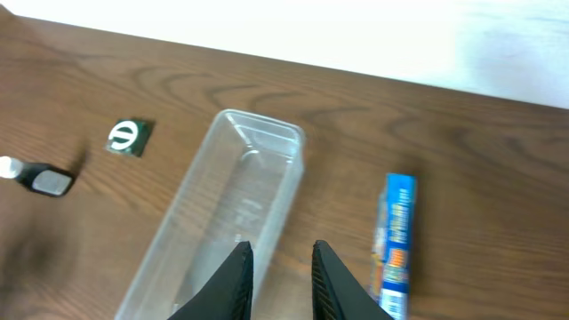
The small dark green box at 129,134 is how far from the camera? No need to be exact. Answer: 52 cm
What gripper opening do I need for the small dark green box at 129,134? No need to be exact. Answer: 7 cm
